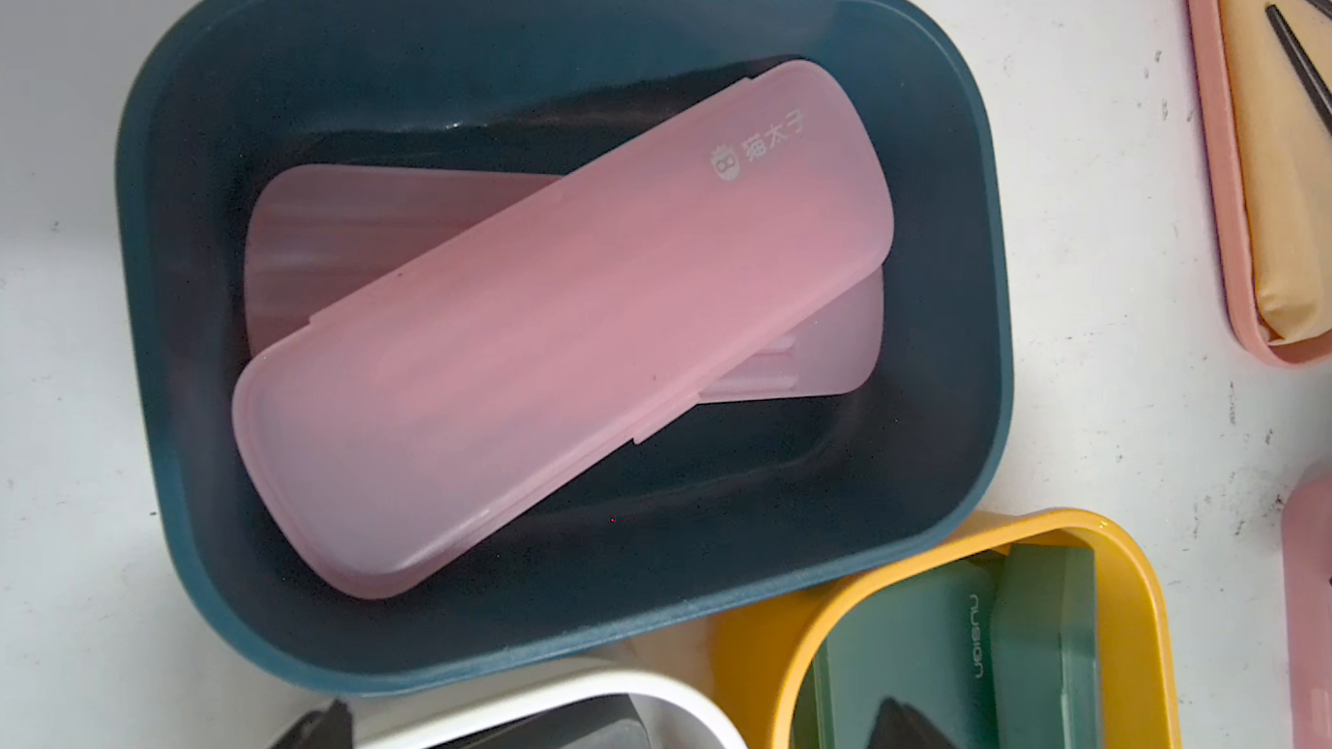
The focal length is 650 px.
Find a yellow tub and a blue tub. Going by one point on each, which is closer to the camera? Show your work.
Yellow tub: pixel (1129, 619), depth ≈ 24.1 cm
Blue tub: pixel (336, 64), depth ≈ 18.1 cm
Comparison: 18.1 < 24.1
Closer: blue tub
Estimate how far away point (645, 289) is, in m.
0.21
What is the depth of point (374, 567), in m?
0.18
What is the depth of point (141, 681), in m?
0.20
